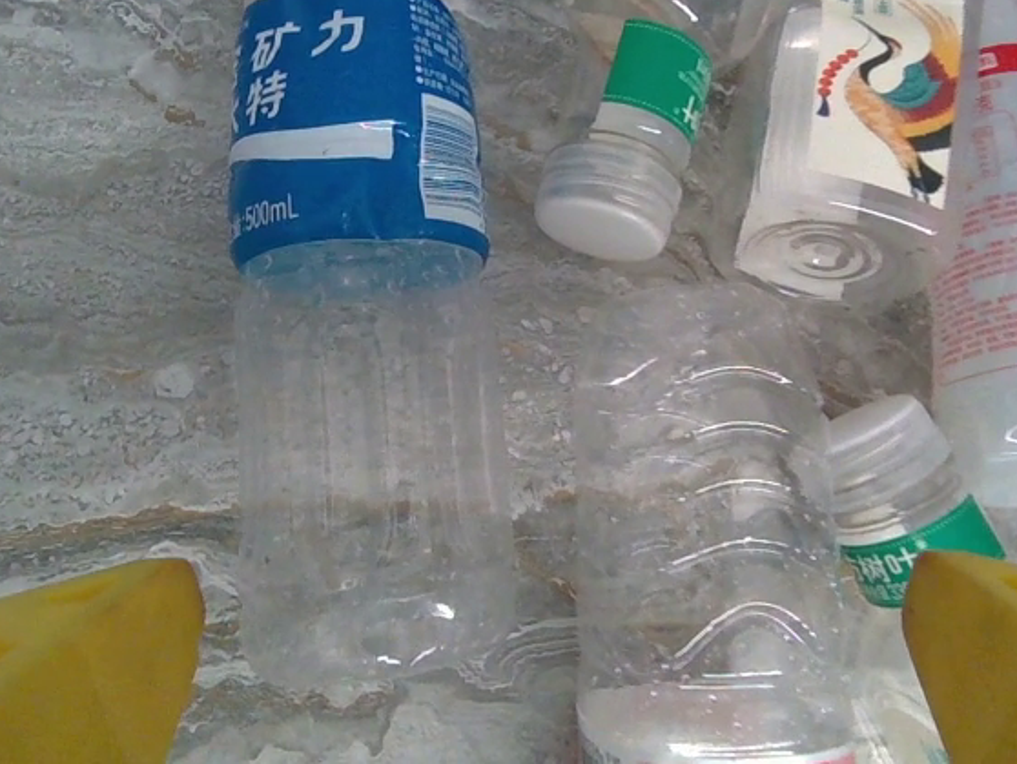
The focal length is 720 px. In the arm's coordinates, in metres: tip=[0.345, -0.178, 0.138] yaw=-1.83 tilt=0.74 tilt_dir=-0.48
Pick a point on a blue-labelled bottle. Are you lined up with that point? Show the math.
Blue-labelled bottle: at (358, 236)
Where the gripper would land if lowered vertically: (468, 556)
Offset right in the picture ≈ -0.033 m
Offset up in the picture ≈ 0.072 m
Picture right, in the arm's axes = (cos(yaw), sin(yaw)) = (cos(-1.83), sin(-1.83)) = (-0.256, -0.967)
Picture up, in the arm's axes = (-sin(yaw), cos(yaw)) = (0.967, -0.256)
Move = offset right · picture right + offset up · picture up = -0.033 · (-0.256, -0.967) + 0.072 · (0.967, -0.256) = (0.078, 0.013) m
New position = tip + move = (0.345, -0.178) + (0.078, 0.013) = (0.423, -0.165) m
Length of the move = √(0.078² + 0.013²) = 0.079 m
Lined up (within 0.02 m)? 0.079 ≥ 0.02, so no
